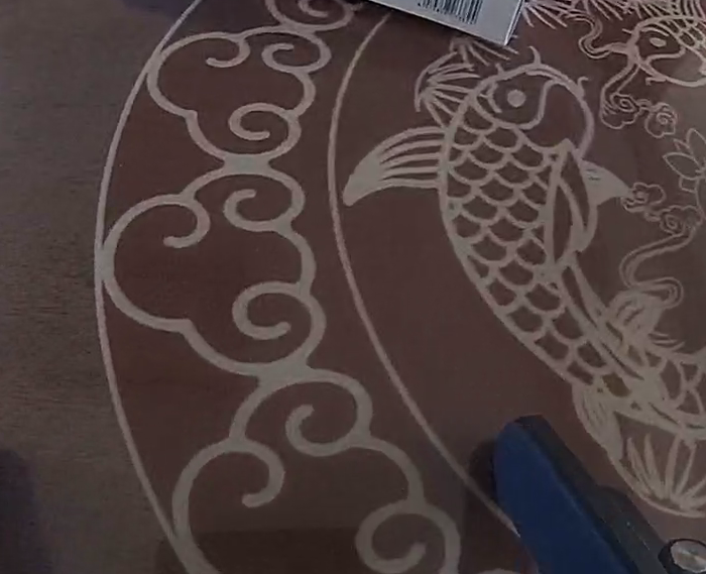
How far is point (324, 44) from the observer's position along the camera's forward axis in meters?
0.169

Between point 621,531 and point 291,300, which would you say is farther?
point 291,300

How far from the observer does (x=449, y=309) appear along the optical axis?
13.5 cm

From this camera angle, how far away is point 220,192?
0.466ft

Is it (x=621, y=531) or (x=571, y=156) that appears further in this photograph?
(x=571, y=156)

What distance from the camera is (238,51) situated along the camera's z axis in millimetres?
164

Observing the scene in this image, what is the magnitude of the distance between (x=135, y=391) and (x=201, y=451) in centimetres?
1.8

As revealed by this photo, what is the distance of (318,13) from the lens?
0.175 m

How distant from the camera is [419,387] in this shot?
0.126m

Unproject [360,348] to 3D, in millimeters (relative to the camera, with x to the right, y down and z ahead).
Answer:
(2, 13, 129)

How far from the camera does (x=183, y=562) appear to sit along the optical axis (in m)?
0.105

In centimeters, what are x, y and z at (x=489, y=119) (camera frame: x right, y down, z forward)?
(3.8, -4.4, 16.3)

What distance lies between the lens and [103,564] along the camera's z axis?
0.102 meters

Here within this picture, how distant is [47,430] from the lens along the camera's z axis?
0.112 m

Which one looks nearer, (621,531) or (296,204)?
(621,531)

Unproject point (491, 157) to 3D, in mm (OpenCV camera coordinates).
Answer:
(37, -33, 156)

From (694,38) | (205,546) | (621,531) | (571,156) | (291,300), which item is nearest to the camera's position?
(621,531)

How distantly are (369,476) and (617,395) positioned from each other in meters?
0.059

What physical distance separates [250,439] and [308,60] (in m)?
0.105

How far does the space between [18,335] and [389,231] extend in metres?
0.086

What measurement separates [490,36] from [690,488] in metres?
0.134

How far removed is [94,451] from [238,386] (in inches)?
1.25

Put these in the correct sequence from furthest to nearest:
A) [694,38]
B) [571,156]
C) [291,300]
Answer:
[694,38] → [571,156] → [291,300]
